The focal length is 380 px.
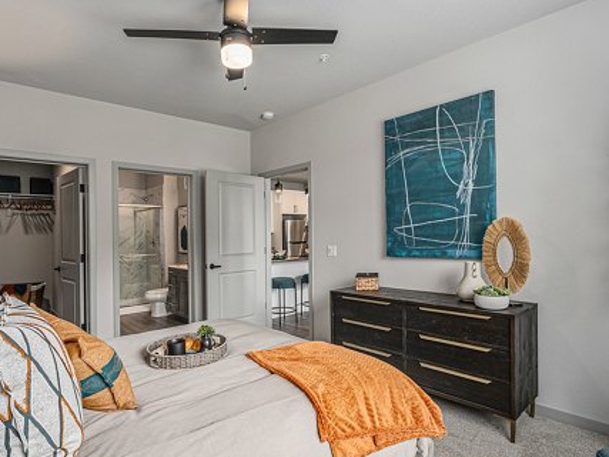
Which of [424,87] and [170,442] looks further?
[424,87]

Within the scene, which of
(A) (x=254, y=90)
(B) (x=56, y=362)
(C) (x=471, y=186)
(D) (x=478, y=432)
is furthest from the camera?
(A) (x=254, y=90)

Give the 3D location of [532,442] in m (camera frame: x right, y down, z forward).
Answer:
(1.41, 1.33, 2.36)

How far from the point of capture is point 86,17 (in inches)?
101

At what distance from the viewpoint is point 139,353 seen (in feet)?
6.68

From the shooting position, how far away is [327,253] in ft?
13.8

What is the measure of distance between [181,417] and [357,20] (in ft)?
8.66

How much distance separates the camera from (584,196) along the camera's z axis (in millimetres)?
2532

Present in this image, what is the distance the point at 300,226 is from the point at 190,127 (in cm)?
299

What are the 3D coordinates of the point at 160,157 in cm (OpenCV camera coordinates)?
(-173, -84, 449)

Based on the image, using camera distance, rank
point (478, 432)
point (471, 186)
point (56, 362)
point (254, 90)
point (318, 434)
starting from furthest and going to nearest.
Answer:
1. point (254, 90)
2. point (471, 186)
3. point (478, 432)
4. point (318, 434)
5. point (56, 362)

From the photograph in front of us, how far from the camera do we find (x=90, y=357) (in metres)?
1.37

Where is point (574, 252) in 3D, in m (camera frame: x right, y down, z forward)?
(1.78, 0.16, 2.56)

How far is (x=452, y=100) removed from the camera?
125 inches

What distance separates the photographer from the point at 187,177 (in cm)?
481

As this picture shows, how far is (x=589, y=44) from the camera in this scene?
2.54 meters

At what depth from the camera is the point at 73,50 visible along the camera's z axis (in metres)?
2.99

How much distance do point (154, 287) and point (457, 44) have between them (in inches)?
229

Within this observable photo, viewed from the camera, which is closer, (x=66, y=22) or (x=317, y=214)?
(x=66, y=22)

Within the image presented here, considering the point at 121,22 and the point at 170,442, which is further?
the point at 121,22

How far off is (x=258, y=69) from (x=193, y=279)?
2.62 metres

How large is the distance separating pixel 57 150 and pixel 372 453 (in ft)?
13.0

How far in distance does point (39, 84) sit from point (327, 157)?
294 cm
